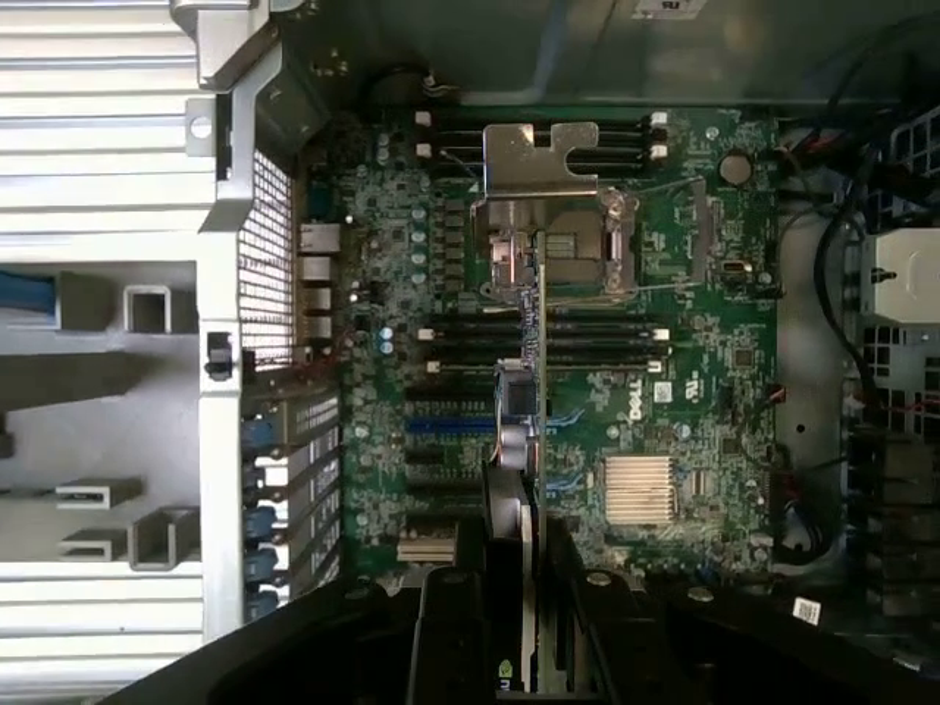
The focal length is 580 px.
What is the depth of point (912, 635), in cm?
31.0
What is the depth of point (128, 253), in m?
0.40
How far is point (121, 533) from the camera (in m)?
0.39
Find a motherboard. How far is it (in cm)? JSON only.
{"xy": [661, 323], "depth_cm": 37.2}
